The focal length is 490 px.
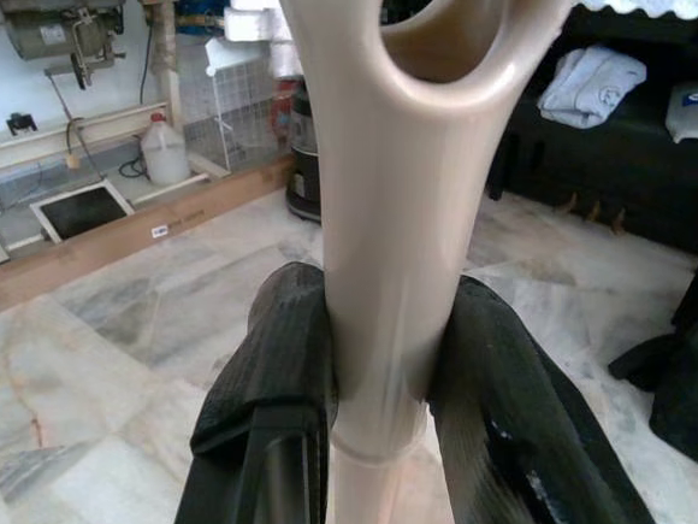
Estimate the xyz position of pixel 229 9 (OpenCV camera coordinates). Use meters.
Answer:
(-0.328, -0.691, 1.334)

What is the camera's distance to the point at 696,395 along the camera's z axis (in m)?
0.831

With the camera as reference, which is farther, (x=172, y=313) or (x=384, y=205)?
(x=172, y=313)

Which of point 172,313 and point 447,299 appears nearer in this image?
point 447,299

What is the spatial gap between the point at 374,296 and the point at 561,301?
4.117 feet

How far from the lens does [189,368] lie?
3.462 ft

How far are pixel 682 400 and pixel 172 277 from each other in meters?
1.148

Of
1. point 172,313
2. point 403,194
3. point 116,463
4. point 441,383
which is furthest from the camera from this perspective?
point 172,313

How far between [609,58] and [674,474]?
828mm

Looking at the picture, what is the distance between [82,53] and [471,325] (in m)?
1.643

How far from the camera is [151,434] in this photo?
0.931 meters

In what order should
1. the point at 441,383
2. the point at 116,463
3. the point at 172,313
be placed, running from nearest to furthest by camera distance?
the point at 441,383 < the point at 116,463 < the point at 172,313

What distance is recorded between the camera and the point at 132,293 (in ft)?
4.097

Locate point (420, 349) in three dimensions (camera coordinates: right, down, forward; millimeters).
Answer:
(12, 15, 82)

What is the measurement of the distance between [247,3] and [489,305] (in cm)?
146.7

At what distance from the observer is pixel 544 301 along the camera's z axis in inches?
47.73

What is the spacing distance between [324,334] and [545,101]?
111.1 centimetres

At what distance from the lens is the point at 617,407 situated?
969 mm

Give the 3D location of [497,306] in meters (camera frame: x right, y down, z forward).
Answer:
(0.026, 0.008, 0.087)

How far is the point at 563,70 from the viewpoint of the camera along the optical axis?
105.6 cm

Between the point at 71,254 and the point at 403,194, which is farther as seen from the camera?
the point at 71,254

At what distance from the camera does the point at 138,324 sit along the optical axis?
1161 mm

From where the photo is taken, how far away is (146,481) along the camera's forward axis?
864 millimetres
